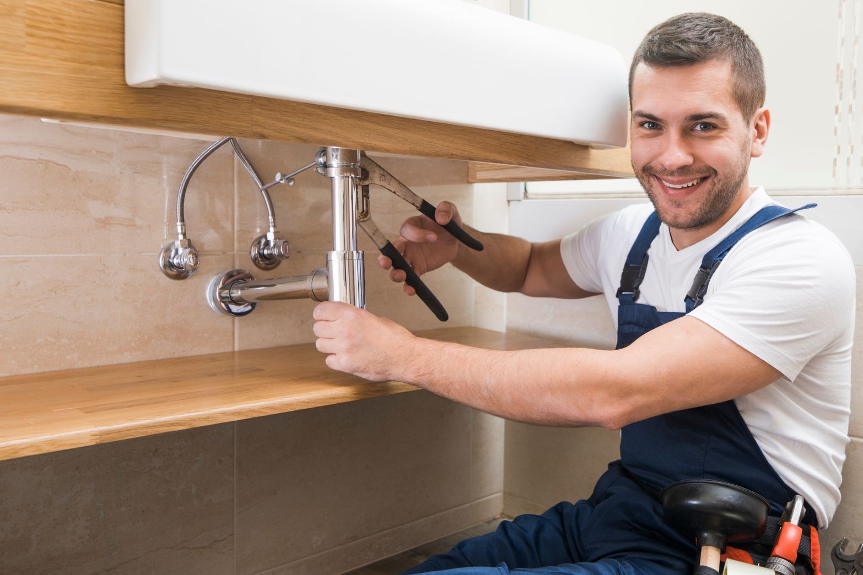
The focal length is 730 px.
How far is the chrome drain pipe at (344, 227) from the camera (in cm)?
100.1
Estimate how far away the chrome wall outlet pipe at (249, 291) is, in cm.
114.8
